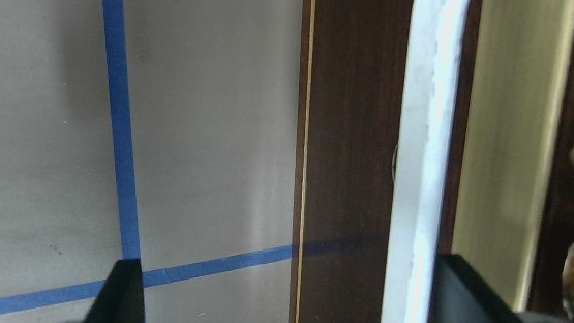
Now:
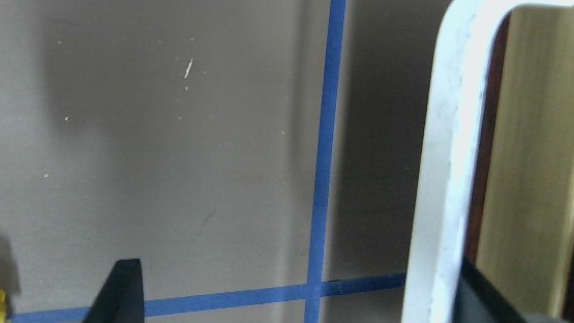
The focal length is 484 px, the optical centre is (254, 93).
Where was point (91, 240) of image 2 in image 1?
out of view
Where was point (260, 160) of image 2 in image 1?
[42, 154]
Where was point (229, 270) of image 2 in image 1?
[26, 271]
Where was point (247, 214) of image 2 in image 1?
[37, 211]
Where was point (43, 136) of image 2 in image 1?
out of view
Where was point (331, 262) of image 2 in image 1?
[151, 252]
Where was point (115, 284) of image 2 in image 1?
on the gripper
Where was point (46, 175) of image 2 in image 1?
out of view
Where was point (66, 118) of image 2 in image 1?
out of view
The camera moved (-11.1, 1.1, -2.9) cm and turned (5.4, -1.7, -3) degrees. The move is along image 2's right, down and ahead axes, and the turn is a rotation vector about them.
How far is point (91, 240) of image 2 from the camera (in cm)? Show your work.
In image 1: out of view, so can't triangulate
Depth by eye ≈ 26.3 cm
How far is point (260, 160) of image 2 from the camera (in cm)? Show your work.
In image 1: (42, 154)
Lens distortion: small
With the camera's turn undone = (42, 154) rotated by (-5.4, 1.7, 3) degrees = (52, 189)
Disparity in x = 52 - 260 = -208 px
Pixels from centre = 52 - 254 = -202 px
Depth = (focal length × move right - pixels from centre × move ahead) / disparity = (484 × (-11.1) - (-202) × (-2.9)) / (-208) = (-5372.4 - 585.8) / (-208) = -5958.2 / (-208) = 28.6 cm
